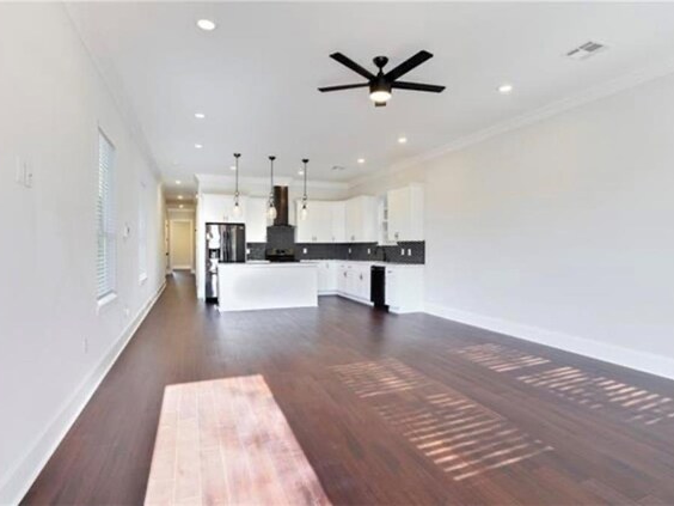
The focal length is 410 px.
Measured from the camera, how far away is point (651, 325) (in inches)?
149

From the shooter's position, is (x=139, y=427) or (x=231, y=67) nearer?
(x=139, y=427)

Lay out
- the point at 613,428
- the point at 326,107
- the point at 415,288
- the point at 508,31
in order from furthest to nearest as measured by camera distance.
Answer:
the point at 415,288
the point at 326,107
the point at 508,31
the point at 613,428

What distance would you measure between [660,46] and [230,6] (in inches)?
138

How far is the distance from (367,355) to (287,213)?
5.55m

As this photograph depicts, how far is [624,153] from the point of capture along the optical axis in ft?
13.2

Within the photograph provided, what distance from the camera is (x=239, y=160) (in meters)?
7.86

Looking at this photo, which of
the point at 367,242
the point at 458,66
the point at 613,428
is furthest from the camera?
the point at 367,242

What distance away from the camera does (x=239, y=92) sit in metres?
4.40

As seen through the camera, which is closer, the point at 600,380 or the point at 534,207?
the point at 600,380

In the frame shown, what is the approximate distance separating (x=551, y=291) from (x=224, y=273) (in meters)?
5.32

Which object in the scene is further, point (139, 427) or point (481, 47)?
point (481, 47)

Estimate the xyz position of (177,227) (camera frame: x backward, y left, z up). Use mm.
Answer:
(-19079, 7355, 1156)

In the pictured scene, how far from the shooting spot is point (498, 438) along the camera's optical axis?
255cm

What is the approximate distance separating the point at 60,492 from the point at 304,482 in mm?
1193

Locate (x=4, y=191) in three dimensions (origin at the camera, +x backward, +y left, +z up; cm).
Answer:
(-192, 153, 28)

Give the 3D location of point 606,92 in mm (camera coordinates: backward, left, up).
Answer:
(-4150, -2785, 1654)

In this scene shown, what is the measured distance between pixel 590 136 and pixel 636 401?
2734mm

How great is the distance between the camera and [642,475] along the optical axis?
2.13 metres

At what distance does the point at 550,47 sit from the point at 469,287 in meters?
3.61

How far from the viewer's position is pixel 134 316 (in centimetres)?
582

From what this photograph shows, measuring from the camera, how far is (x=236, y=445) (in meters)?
2.47

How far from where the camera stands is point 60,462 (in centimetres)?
233
